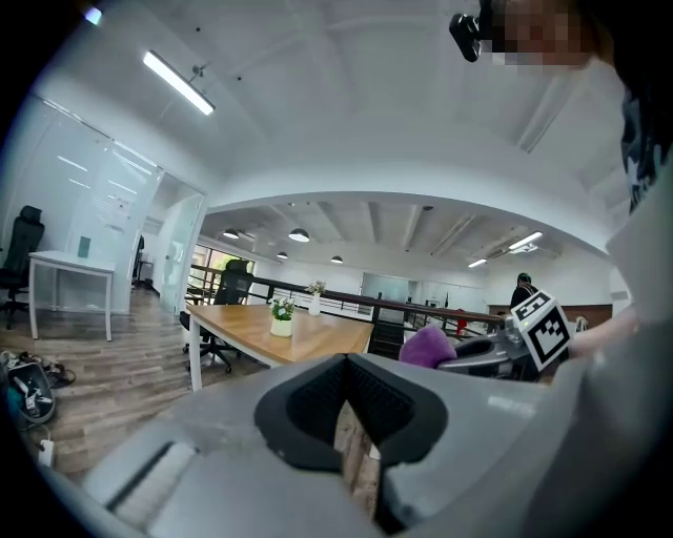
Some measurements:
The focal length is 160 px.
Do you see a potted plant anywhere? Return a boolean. true
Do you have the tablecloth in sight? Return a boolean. false
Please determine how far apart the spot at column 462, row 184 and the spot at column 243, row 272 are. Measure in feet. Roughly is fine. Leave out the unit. 9
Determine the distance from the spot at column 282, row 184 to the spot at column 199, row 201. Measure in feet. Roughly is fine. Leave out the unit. 6
